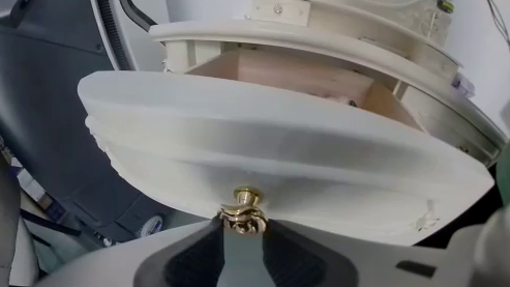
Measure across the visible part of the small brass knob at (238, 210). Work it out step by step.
Physical size ≈ 2.5 cm
Endpoints: (219, 213), (258, 209)
Size in pixels = √((258 - 219)² + (213 - 209)²) = 39 px
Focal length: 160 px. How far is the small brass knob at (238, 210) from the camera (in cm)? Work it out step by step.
Depth = focal length × physical size / size in pixels = 160 × 2.5 / 39 = 10.3 cm
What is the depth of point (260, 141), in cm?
7.7
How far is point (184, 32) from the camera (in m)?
0.236
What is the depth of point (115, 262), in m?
0.044
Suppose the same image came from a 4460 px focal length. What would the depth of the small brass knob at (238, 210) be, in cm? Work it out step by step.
Depth = focal length × physical size / size in pixels = 4460 × 2.5 / 39 = 285.9 cm
